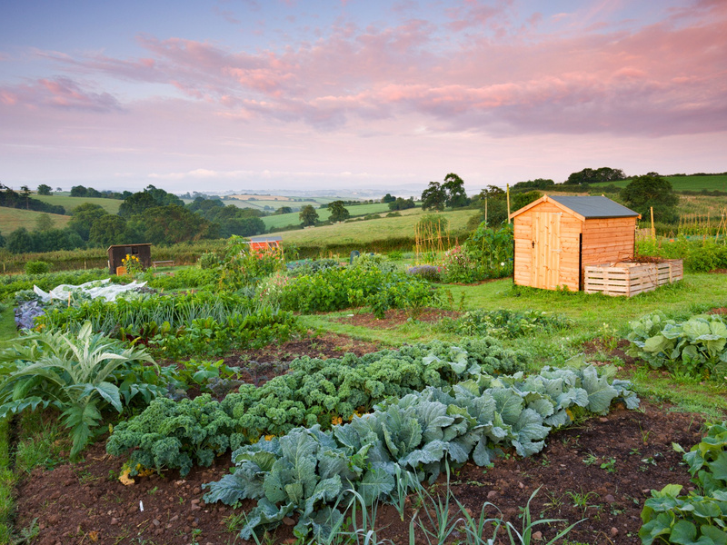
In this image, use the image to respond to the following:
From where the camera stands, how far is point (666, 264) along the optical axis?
10.2m

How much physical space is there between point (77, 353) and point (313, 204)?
63.0 meters

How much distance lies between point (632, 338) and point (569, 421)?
92.8 inches

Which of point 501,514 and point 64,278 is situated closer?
point 501,514

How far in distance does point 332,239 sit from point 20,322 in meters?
28.8

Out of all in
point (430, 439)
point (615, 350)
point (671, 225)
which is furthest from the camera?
point (671, 225)

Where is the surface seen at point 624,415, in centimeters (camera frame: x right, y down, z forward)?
(196, 108, 342)

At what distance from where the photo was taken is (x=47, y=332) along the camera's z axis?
4.14 metres

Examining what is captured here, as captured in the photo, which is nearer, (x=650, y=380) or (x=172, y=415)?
(x=172, y=415)

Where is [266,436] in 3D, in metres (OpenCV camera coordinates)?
(-0.67, 1.13, 3.14)

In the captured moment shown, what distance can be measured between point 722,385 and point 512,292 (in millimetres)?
6924

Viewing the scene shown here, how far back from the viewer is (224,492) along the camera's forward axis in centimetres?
246

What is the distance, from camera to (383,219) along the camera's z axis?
49.2 m

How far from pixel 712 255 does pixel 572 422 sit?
12841 mm

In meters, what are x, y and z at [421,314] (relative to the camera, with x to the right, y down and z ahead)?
(1.01, 0.74, 7.97)

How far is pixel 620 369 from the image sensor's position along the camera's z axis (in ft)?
15.7

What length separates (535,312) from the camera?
7.09m

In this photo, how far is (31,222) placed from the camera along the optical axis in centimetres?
4750

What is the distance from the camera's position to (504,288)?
11743 mm

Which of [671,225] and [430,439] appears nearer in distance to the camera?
[430,439]

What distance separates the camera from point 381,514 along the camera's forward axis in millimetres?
2285

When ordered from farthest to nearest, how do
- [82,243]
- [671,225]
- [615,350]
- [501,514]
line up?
[82,243] → [671,225] → [615,350] → [501,514]

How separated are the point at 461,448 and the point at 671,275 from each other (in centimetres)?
1003
